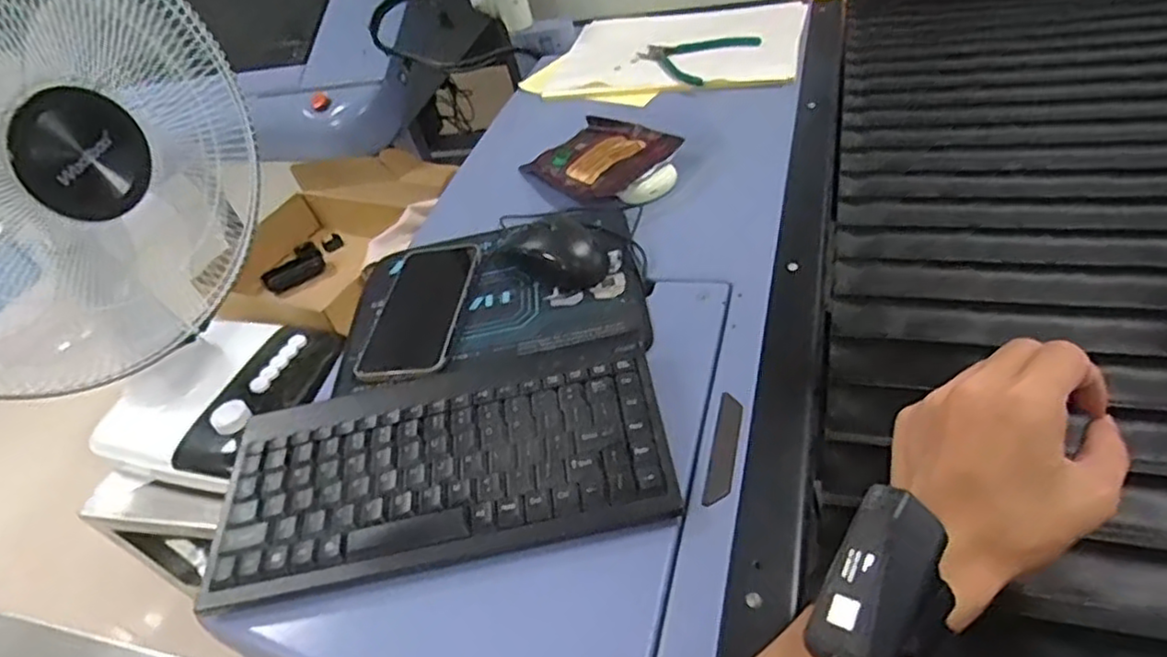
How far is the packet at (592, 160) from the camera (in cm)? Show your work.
Edges: (521, 165), (669, 191)
True span parallel to the image plane ≈ 16.3 cm
Span in the image = √((669 - 521)² + (191 - 165)²) = 150 px
Focal length ≈ 680 px
Depth = focal length · true span / span in the image = 680 · 16.3 / 150 = 73.9 cm
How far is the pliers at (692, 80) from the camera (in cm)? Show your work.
Edges: (636, 56), (761, 44)
True span parallel to the image plane ≈ 15.6 cm
Span in the image = √((761 - 636)² + (56 - 44)²) = 126 px
Depth = focal length · true span / span in the image = 680 · 15.6 / 126 = 84.2 cm
